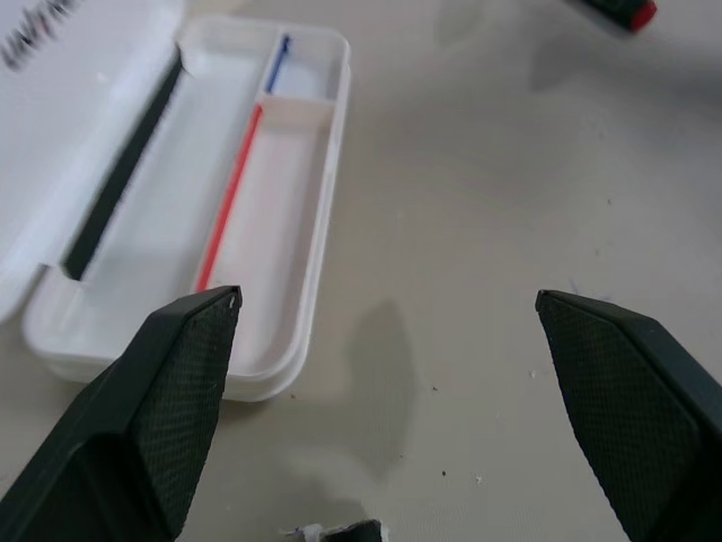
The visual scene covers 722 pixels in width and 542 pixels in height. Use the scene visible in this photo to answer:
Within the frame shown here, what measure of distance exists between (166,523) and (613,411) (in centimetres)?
7.2

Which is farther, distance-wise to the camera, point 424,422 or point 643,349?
point 424,422

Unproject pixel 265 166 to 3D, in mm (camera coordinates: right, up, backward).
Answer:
(-41, 46, -191)

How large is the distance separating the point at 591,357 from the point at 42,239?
0.161 m

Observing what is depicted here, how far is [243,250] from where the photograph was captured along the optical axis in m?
0.168

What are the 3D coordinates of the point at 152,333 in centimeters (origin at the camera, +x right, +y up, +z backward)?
(-3.4, -1.0, -7.2)

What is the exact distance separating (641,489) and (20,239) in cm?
17.1

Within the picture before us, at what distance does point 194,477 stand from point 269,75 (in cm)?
19.4

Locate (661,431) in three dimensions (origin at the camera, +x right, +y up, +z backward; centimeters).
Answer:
(4.4, -2.3, -6.4)

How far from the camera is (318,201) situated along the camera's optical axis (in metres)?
0.185

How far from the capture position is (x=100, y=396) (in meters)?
0.060

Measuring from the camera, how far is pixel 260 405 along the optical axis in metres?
0.139

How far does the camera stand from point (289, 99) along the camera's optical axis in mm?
207

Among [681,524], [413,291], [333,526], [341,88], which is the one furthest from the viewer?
[341,88]

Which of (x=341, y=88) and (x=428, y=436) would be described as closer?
(x=428, y=436)

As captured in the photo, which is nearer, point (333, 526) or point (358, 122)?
point (333, 526)

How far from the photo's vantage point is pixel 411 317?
0.159m

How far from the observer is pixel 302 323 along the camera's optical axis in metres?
0.148

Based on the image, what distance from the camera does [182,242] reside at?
168 millimetres

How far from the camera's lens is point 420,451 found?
13.6cm

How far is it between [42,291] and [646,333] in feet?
0.549

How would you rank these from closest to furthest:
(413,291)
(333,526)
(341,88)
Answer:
(333,526)
(413,291)
(341,88)

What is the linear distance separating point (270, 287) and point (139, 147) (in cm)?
8.0
